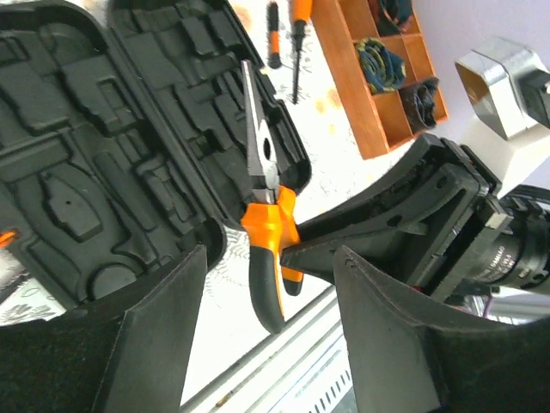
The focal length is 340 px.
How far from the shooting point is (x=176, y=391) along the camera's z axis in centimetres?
10.4

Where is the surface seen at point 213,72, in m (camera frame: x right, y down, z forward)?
(-0.070, -0.153, 0.369)

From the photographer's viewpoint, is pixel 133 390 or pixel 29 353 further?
pixel 133 390

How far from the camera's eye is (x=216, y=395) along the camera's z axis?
0.333 meters

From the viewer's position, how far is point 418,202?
0.602 feet

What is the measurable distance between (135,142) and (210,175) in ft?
0.252

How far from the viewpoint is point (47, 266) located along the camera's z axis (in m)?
0.236

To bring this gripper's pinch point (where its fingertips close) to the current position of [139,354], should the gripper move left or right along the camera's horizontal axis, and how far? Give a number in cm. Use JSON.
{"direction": "left", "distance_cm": 2.8}

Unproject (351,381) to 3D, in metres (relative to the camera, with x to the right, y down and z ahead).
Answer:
(0.102, 0.234, 0.456)

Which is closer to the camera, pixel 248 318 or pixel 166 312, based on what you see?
pixel 166 312

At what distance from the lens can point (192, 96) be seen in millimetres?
348

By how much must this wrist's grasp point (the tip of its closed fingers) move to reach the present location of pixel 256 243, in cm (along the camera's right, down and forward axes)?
(-0.8, -0.1, 3.7)

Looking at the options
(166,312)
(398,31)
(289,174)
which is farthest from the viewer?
(398,31)

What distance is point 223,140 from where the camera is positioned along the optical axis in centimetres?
34.8

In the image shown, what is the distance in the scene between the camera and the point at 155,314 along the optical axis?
8.5cm

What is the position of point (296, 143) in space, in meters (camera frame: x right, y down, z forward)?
(0.024, -0.083, 0.408)

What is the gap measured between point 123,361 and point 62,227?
0.760ft

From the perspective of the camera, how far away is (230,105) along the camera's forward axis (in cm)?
36.1

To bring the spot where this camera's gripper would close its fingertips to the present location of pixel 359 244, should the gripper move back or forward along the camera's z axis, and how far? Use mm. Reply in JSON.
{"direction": "forward", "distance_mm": 57}

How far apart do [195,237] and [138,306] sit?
10.12 inches

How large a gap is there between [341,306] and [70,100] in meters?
0.271

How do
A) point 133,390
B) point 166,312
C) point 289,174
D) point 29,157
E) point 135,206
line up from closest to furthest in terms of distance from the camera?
point 133,390 → point 166,312 → point 29,157 → point 135,206 → point 289,174

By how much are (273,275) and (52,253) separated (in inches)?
6.63

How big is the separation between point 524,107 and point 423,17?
621mm

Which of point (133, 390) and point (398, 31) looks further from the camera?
point (398, 31)

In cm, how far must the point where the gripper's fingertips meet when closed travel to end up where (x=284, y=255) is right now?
7.2

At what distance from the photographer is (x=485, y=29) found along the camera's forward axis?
1.958 feet
